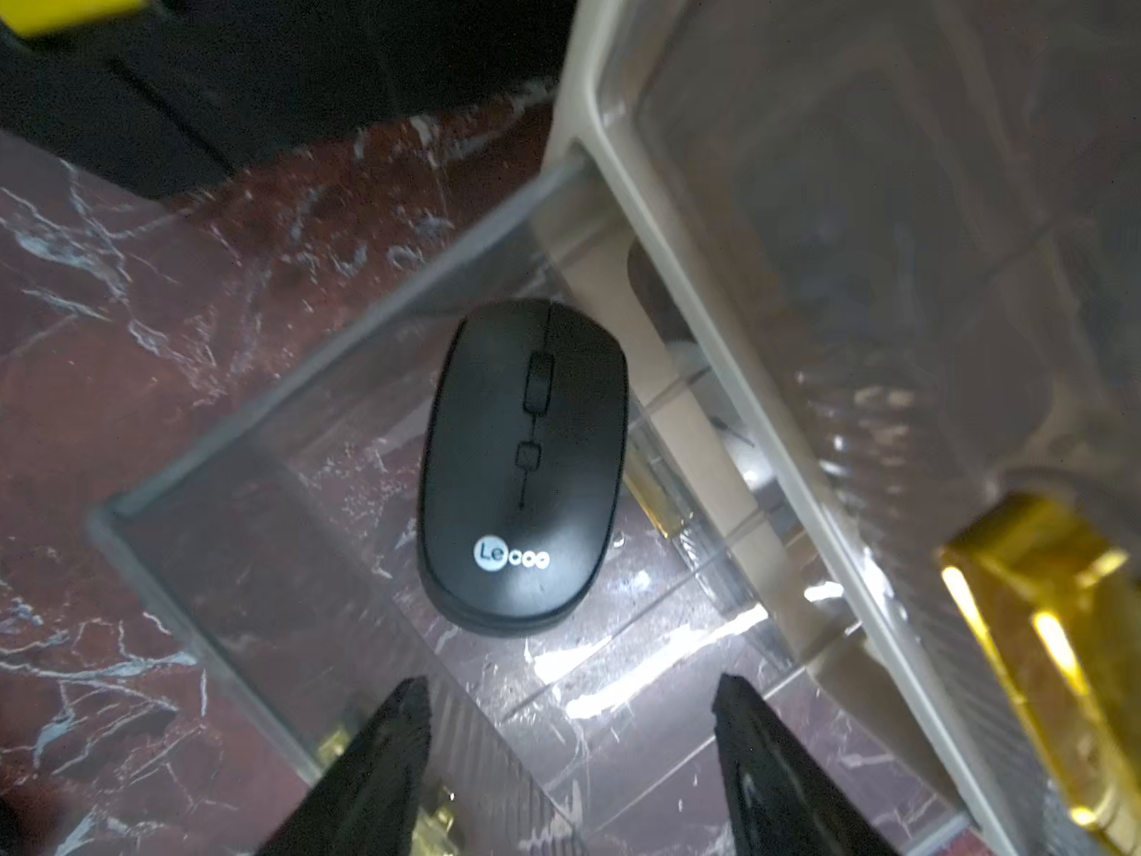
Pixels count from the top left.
Q1. What width must the gripper clear to close on the black mouse at x=523, y=465? Tell me briefly.
A1. The black mouse at x=523, y=465: about 5.5 cm.

